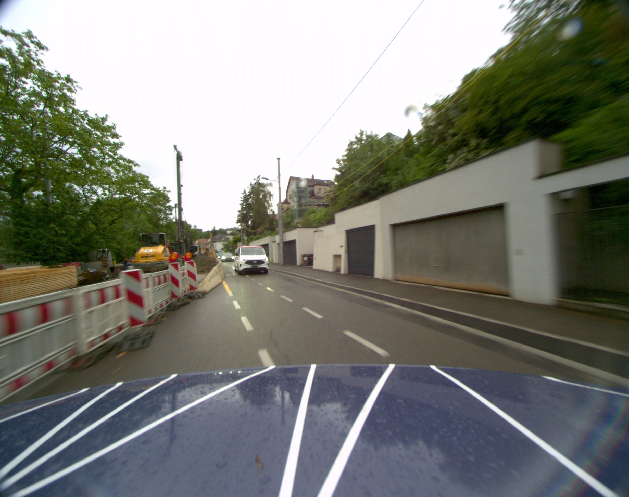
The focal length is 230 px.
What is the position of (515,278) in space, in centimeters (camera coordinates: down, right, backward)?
(68, 457, -528)

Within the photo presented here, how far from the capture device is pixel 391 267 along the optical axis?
30.6 ft

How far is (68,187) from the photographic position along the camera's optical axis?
15363 millimetres

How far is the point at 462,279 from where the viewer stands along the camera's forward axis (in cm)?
656

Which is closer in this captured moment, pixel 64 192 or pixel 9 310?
pixel 9 310

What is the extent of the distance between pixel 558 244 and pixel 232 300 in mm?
8508

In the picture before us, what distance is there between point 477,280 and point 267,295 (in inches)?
257

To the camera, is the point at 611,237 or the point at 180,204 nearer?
the point at 611,237

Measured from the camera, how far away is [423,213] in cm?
757

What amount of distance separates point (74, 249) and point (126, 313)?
1842 centimetres

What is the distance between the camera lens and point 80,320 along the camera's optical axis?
3.41 metres

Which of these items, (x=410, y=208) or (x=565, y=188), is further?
(x=410, y=208)

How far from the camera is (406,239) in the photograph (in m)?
8.64

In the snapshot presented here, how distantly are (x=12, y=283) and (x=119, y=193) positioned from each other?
70.6 feet

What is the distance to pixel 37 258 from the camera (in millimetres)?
13477

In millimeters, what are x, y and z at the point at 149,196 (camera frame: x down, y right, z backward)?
(-5608, -17813, -25029)

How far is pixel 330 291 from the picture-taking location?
344 inches

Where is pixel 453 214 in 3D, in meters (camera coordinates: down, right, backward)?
(-0.96, 3.98, -6.62)

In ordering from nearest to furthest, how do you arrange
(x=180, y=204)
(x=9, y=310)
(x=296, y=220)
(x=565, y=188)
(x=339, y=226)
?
(x=565, y=188) → (x=9, y=310) → (x=339, y=226) → (x=296, y=220) → (x=180, y=204)

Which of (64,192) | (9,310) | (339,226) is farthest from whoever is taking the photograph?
(64,192)

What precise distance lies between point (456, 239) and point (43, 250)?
2120 cm

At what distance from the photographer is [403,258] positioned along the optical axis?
28.8 ft

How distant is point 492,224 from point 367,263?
19.2 ft
